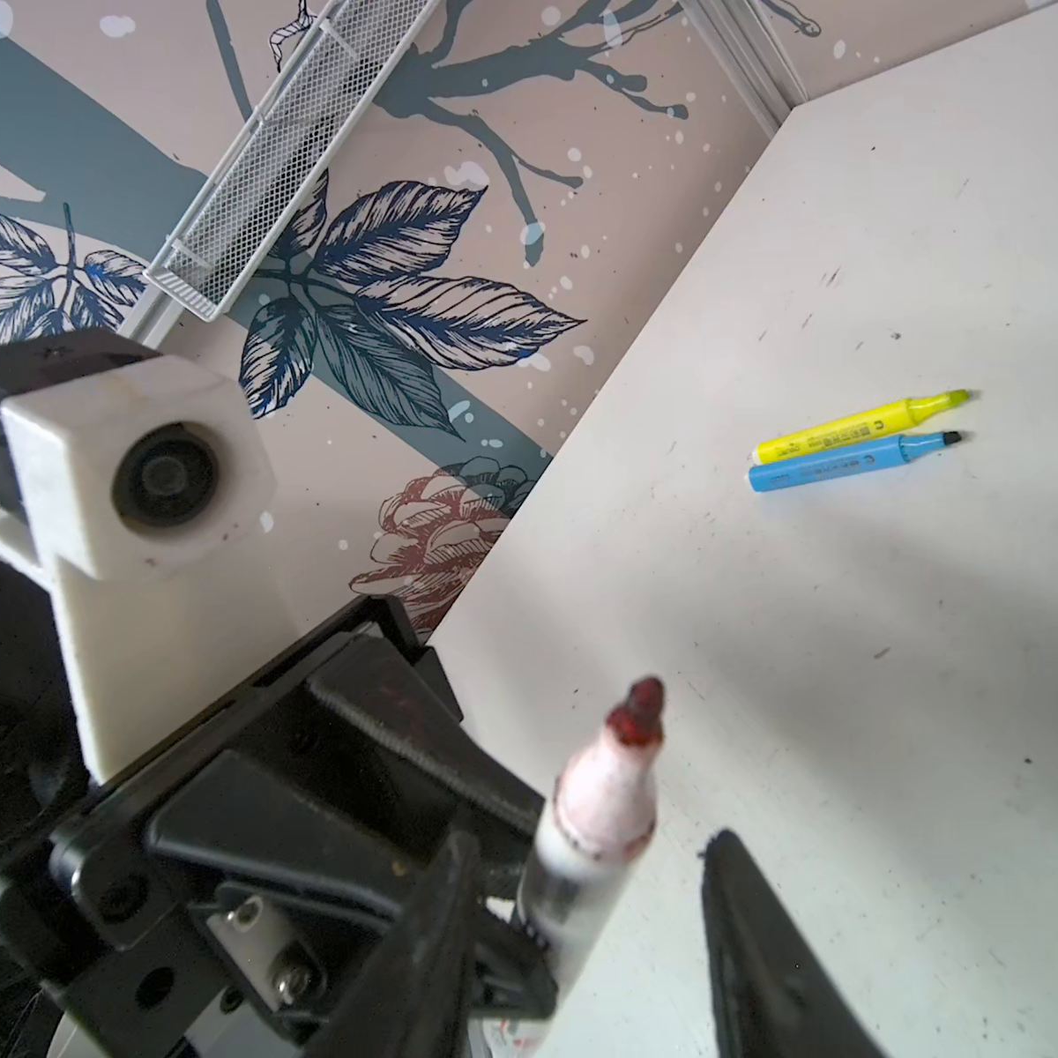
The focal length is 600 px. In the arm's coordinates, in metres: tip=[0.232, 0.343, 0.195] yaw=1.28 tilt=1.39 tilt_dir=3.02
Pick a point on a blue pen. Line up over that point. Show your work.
Blue pen: pixel (884, 453)
Going straight down, the gripper lands at: (584, 859)
Gap right in the picture ≈ 0.060 m
Gap up in the picture ≈ 0.216 m
Picture right, in the arm's axes = (cos(yaw), sin(yaw)) = (cos(1.28), sin(1.28)) = (0.287, 0.958)
Picture up, in the arm's axes = (-sin(yaw), cos(yaw)) = (-0.958, 0.287)
Move = gap right * picture right + gap up * picture up = 0.060 * (0.287, 0.958) + 0.216 * (-0.958, 0.287) = (-0.190, 0.119) m
New position = tip + move = (0.232, 0.343) + (-0.190, 0.119) = (0.042, 0.462) m
Length of the move = sqrt((-0.190)^2 + 0.119^2) = 0.224 m
Lined up before moving (within 0.02 m)? 0.224 >= 0.02, so no
